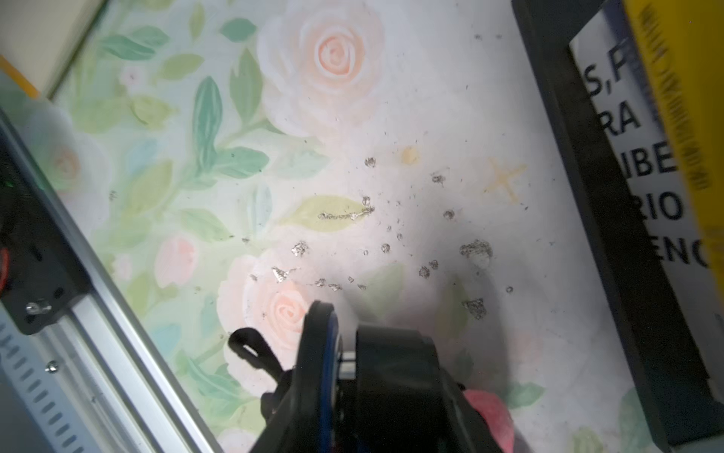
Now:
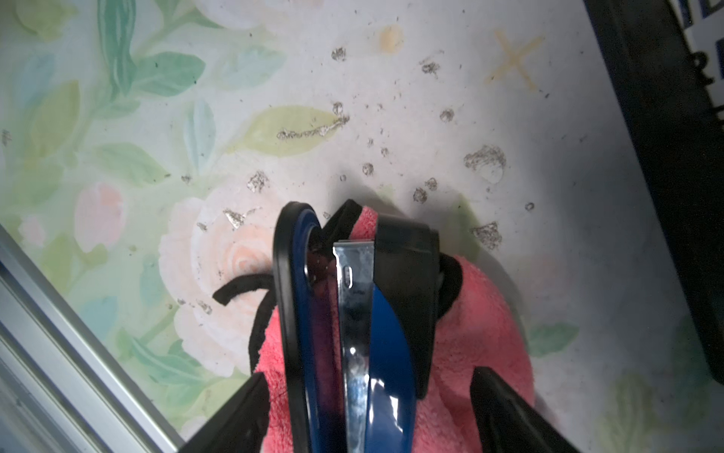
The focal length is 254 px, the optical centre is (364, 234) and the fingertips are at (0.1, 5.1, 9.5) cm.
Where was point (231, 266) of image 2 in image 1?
[273, 310]
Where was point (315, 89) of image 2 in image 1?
[350, 185]
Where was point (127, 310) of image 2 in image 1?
[187, 336]
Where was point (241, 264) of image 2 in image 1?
[281, 309]
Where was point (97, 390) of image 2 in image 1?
[155, 397]
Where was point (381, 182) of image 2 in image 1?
[395, 258]
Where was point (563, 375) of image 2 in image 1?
[531, 425]
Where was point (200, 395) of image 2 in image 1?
[237, 409]
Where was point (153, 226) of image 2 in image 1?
[216, 273]
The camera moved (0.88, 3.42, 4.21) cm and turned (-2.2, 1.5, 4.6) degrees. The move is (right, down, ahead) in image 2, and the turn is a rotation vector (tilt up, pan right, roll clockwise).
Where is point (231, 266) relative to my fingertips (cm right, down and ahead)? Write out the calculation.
In image 1: (273, 310)
Lens distortion: small
Without the rotation = (273, 310) rotated by (2.2, -1.5, -4.6) degrees = (273, 307)
Disparity in x = 273 − 231 = 42 px
Pixels from centre = 273 − 364 = -91 px
Depth = (focal length × move right − pixels from centre × move ahead) / disparity = (254 × 0.88 − (-91) × 4.21) / 42 = (223.52 − (-383.11)) / 42 = 606.63 / 42 = 14.4 cm
Right of the camera = (x − centre x) × depth / focal length = (231 − 364) × 14.4 / 254 = -7.5 cm
Down from the camera = (y − centre y) × depth / focal length = (266 − 234) × 14.4 / 254 = 1.8 cm
Offset = (right, down, depth) − fingertips = (-7.5, 1.8, 14.4) − (0.1, 5.1, 9.5) = (-7.6, -3.3, 4.9) cm
Between the fingers? no
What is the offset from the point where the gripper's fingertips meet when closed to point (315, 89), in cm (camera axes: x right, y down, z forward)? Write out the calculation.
In image 1: (350, 185)
Lens distortion: small
Without the rotation = (350, 185) rotated by (2.2, -1.5, -4.6) degrees = (339, 176)
Disparity in y = 176 − 89 = 87 px
Pixels from centre = 176 − 234 = -58 px
Depth = (focal length × move down − pixels from centre × move ahead) / disparity = (254 × 3.42 − (-58) × 4.21) / 87 = (868.68 − (-244.18)) / 87 = 1112.86 / 87 = 12.8 cm
Right of the camera ≈ -2.5 cm
Down from the camera ≈ -6.8 cm
Offset = (right, down, depth) − fingertips = (-2.5, -6.8, 12.8) − (0.1, 5.1, 9.5) = (-2.6, -11.9, 3.3) cm
Between the fingers? no
